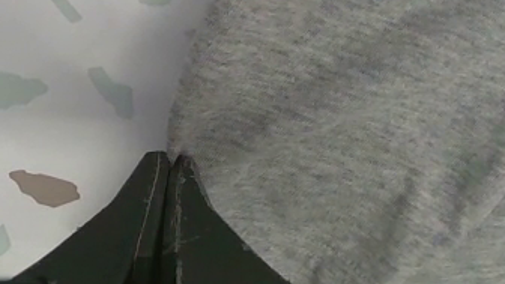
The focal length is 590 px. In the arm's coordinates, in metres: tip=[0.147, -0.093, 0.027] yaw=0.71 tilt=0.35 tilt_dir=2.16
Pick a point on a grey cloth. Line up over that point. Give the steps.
Grey cloth: at (424, 102)
Spot straight below the gripper: (169, 128)
Error right in the image ~ 0.071 m
Error up in the image ~ 0.007 m
Image right, in the arm's axes = (cos(yaw), sin(yaw)) = (cos(0.71), sin(0.71)) = (0.758, 0.652)
Image up, in the arm's axes = (-sin(yaw), cos(yaw)) = (-0.652, 0.758)
Move = error right * image right + error up * image up = 0.071 * (0.758, 0.652) + 0.007 * (-0.652, 0.758) = (0.049, 0.052) m
New position = tip + move = (0.147, -0.093) + (0.049, 0.052) = (0.196, -0.041) m
Length of the move = sqrt(0.049**2 + 0.052**2) = 0.071 m
Lined up already (within 0.02 m)? 0.071 >= 0.02, so no
